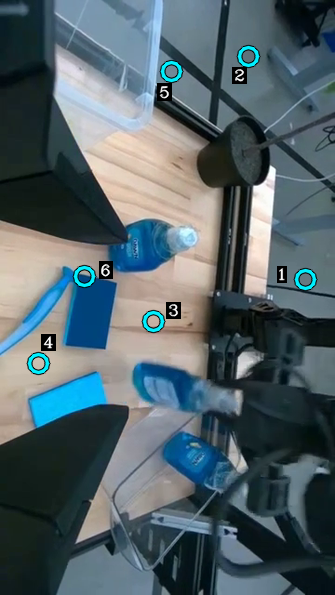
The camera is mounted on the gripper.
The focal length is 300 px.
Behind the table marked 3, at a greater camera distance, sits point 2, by 1.52 m.
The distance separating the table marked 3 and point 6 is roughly 0.15 m.
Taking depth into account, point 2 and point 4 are 2.53 m apart.
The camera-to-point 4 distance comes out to 0.41 m.
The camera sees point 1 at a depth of 2.61 m.
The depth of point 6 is 0.44 m.
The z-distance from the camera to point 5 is 1.62 m.
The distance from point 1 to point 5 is 1.88 m.
